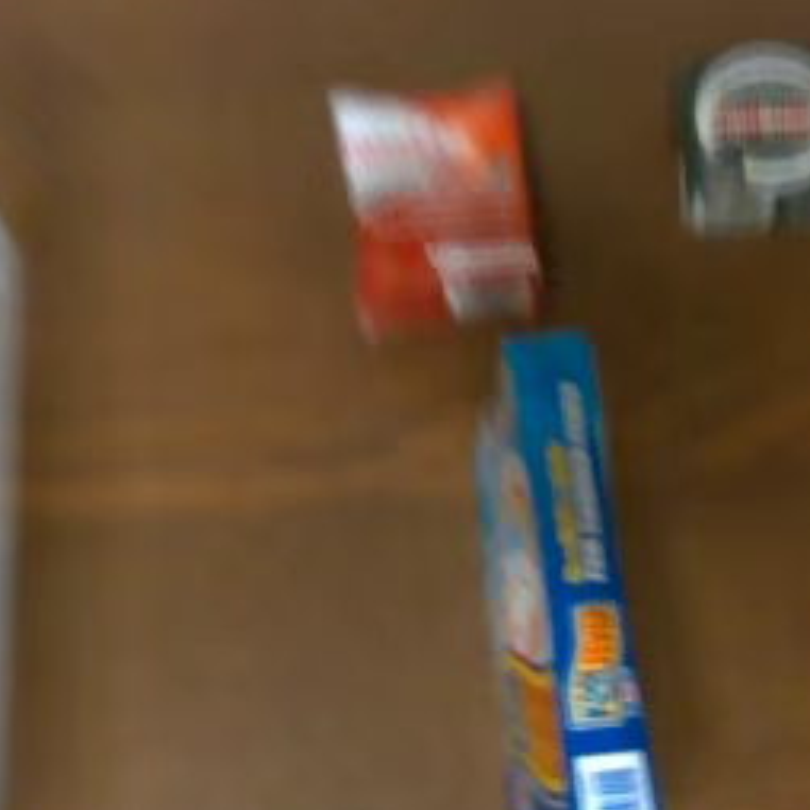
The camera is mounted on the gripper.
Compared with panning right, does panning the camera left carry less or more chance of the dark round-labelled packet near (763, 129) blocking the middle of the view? Less.
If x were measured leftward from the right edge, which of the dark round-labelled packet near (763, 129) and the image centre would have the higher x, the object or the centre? The centre.
